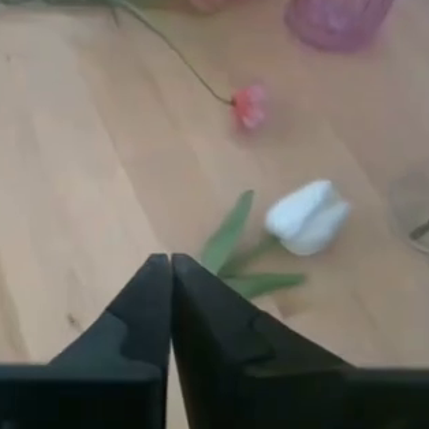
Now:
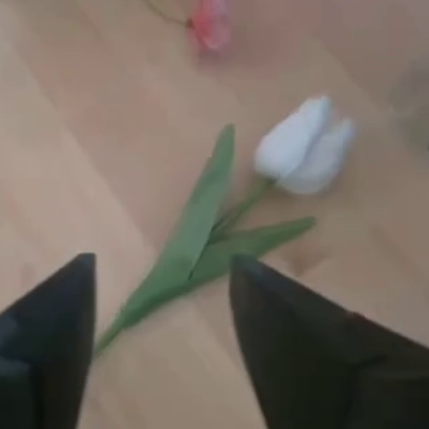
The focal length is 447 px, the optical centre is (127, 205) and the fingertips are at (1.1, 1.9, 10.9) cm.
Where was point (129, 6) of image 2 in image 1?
[186, 78]
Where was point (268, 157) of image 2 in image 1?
[274, 220]
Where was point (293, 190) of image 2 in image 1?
[291, 250]
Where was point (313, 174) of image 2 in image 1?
[309, 240]
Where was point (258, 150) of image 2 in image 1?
[268, 214]
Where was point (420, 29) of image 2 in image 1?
[421, 137]
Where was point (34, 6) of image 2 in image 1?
[110, 64]
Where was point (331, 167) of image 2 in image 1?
[325, 237]
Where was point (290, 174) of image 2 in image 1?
[290, 236]
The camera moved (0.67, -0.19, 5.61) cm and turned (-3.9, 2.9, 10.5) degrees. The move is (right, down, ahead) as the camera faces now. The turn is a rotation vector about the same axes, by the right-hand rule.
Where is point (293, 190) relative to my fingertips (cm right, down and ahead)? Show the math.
Match in image 1: (291, 250)
Lens distortion: small
Without the rotation = (291, 250) rotated by (3.9, -2.9, -10.5) degrees = (268, 191)
Disparity in x = 268 - 293 = -25 px
Pixels from centre = 268 - 127 = 141 px
Depth = (focal length · move right - pixels from centre · move ahead) / disparity = (447 · 0.67 - 141 · 5.61) / (-25) = (299.49 - 791.01) / (-25) = -491.52 / (-25) = 19.7 cm
Right of the camera = (x - centre x) · depth / focal length = (293 - 127) · 19.7 / 447 = 7.3 cm
Down from the camera = (y - centre y) · depth / focal length = (190 - 205) · 19.7 / 447 = -0.7 cm
From the fingertips = (right, down, depth) - fingertips = (7.3, -0.7, 19.7) - (1.1, 1.9, 10.9) = (6.2, -2.6, 8.8) cm
Between the fingers? no
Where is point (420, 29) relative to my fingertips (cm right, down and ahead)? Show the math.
Match in image 1: (421, 137)
Lens distortion: small
Without the rotation = (421, 137) rotated by (3.9, -2.9, -10.5) degrees = (375, 58)
Disparity in x = 375 - 420 = -45 px
Pixels from centre = 375 - 127 = 248 px
Depth = (focal length · move right - pixels from centre · move ahead) / disparity = (447 · 0.67 - 248 · 5.61) / (-45) = (299.49 - 1391.28) / (-45) = -1091.79 / (-45) = 24.3 cm
Right of the camera ≈ 16.1 cm
Down from the camera ≈ -9.7 cm
From the fingertips = (right, down, depth) - fingertips = (16.1, -9.7, 24.3) - (1.1, 1.9, 10.9) = (15.0, -11.6, 13.4) cm
Between the fingers? no
